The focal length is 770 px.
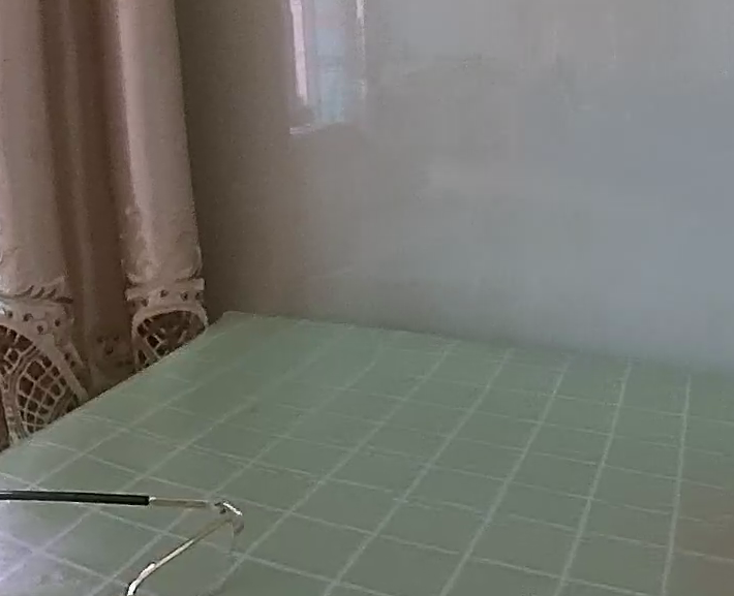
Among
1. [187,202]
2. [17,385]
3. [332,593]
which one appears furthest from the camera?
[187,202]

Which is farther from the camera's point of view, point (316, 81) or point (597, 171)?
point (316, 81)

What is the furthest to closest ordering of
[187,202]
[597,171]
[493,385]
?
[187,202]
[597,171]
[493,385]

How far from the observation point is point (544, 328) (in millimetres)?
514

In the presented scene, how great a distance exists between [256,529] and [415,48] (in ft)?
1.15

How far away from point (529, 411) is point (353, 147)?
0.24 m

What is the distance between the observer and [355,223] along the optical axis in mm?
557

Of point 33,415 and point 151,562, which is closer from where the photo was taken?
point 151,562

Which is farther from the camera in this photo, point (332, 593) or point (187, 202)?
point (187, 202)

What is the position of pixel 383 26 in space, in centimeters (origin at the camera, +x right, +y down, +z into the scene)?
(1.4, -18.8, 51.2)

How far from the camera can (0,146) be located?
0.48m

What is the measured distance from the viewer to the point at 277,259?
58.9cm

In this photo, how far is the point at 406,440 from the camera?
357 mm

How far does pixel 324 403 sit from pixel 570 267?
20.0 cm

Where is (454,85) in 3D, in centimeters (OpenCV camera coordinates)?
(6.0, -14.3, 50.2)

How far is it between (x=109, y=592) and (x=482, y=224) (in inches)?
13.99

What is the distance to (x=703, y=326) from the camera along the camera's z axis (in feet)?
1.53

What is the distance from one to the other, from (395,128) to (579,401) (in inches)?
9.15

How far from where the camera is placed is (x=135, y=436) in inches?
14.29

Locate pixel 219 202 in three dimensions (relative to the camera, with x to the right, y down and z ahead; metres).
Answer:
(-0.114, -0.076, 0.599)

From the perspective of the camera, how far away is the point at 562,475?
0.32m

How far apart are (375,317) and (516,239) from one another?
0.12 metres

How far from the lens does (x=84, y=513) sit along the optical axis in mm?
289
